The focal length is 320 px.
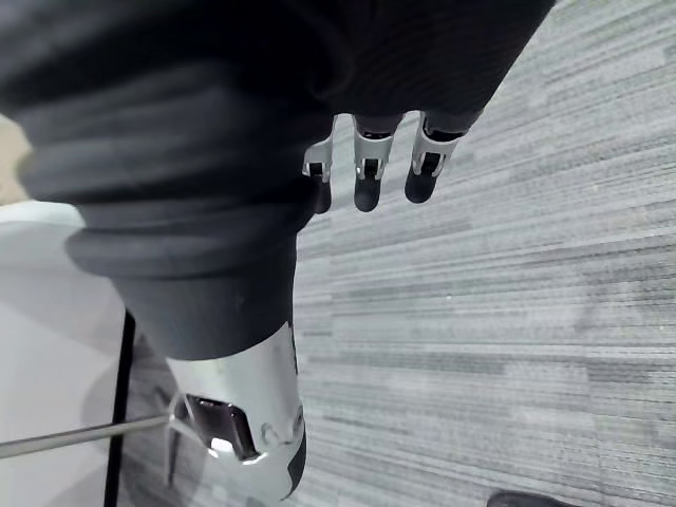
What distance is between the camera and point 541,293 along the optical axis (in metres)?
0.479

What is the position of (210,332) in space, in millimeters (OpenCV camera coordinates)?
(-24, 13, 64)

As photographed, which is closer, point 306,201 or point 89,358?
point 306,201

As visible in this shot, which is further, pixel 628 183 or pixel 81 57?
pixel 628 183

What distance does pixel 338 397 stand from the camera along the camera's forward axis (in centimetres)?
66.2

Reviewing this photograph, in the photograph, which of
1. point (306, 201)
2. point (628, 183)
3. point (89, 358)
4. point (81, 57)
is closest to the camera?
point (81, 57)

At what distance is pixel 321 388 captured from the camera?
68.9 centimetres

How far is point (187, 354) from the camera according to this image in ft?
0.218

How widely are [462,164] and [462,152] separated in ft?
0.073

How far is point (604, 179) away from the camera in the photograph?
455 millimetres

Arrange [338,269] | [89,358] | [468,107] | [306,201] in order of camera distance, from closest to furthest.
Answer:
1. [306,201]
2. [468,107]
3. [338,269]
4. [89,358]

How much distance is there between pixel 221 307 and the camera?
2.43 inches

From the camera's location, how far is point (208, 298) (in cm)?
6.0

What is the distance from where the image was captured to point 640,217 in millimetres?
426

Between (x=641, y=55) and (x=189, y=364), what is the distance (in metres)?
0.696

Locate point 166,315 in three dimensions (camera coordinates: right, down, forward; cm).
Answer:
(-3.2, 1.0, 6.2)

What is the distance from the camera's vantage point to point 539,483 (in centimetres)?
44.6

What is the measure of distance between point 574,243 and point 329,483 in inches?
24.59

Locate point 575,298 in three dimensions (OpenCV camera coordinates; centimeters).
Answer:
(35.2, 4.8, 45.5)

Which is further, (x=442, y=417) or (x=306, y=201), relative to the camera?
(x=442, y=417)

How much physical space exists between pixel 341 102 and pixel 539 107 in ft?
2.013

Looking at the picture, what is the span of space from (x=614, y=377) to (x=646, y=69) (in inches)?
17.30

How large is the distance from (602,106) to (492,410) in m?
0.488
